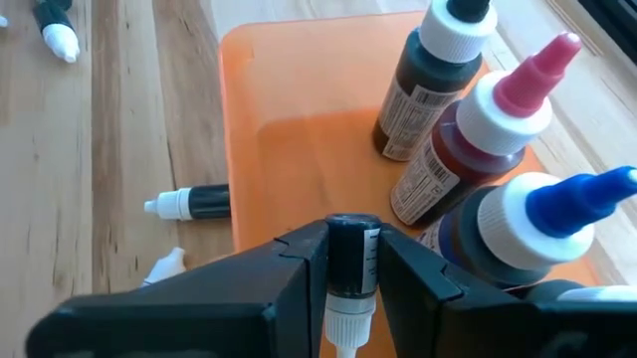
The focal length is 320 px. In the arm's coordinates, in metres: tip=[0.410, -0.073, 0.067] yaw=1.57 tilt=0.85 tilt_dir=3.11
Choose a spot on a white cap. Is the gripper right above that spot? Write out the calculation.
White cap: pixel (530, 250)
Where the gripper would land: (355, 234)
Error right in the image ≈ 0.045 m
Error up in the image ≈ -0.011 m
Image right, in the arm's axes = (cos(yaw), sin(yaw)) = (cos(1.57), sin(1.57)) = (0.001, 1.000)
Image up, in the arm's axes = (-sin(yaw), cos(yaw)) = (-1.000, 0.001)
Move = error right · image right + error up · image up = 0.045 · (0.001, 1.000) + (-0.011) · (-1.000, 0.001) = (0.011, 0.045) m
New position = tip + move = (0.410, -0.073) + (0.011, 0.045) = (0.421, -0.028) m
Distance to move = √(0.011² + 0.045²) = 0.046 m
Lined up (within 0.02 m)? 0.046 ≥ 0.02, so no
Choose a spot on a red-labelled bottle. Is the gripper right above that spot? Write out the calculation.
Red-labelled bottle: pixel (488, 125)
Where the gripper would land: (355, 234)
Error right in the image ≈ 0.043 m
Error up in the image ≈ 0.031 m
Image right, in the arm's axes = (cos(yaw), sin(yaw)) = (cos(1.57), sin(1.57)) = (0.001, 1.000)
Image up, in the arm's axes = (-sin(yaw), cos(yaw)) = (-1.000, 0.001)
Move = error right · image right + error up · image up = 0.043 · (0.001, 1.000) + 0.031 · (-1.000, 0.001) = (-0.031, 0.043) m
New position = tip + move = (0.410, -0.073) + (-0.031, 0.043) = (0.379, -0.030) m
Distance to move = √((-0.031)² + 0.043²) = 0.053 m
Lined up (within 0.02 m)? 0.053 ≥ 0.02, so no
